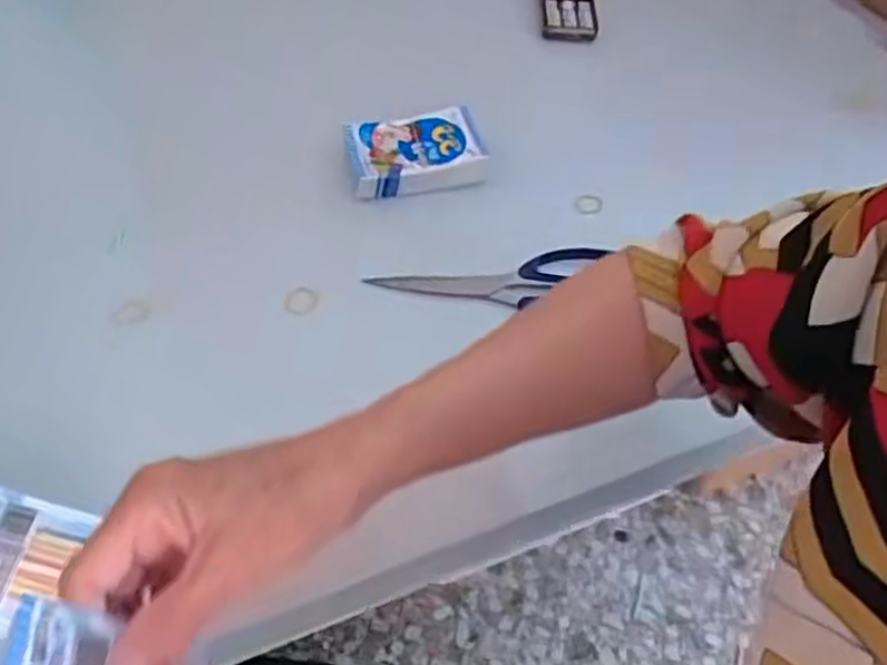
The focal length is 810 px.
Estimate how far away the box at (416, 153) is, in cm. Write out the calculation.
Edge pixels: (350, 167), (482, 144)
Real size ≈ 11.1 cm
Size in pixels = √((482 - 350)² + (167 - 144)²) = 134 px
Depth = focal length · real size / size in pixels = 810 · 11.1 / 134 = 67.1 cm
